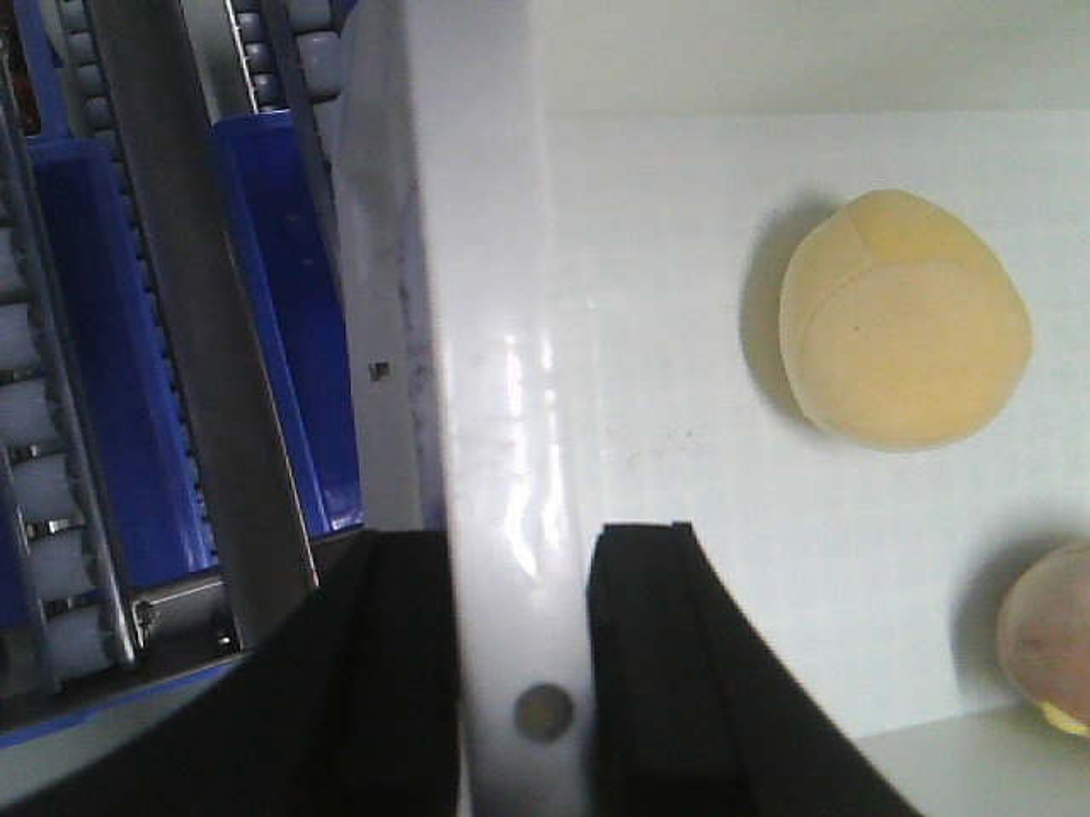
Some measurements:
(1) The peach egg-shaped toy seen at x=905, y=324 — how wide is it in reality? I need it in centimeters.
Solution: 8.9
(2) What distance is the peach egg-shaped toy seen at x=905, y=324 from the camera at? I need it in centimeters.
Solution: 29.5
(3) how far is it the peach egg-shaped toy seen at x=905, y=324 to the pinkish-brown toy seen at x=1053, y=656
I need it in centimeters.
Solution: 13.6
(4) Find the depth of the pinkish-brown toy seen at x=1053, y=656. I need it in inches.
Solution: 12.2
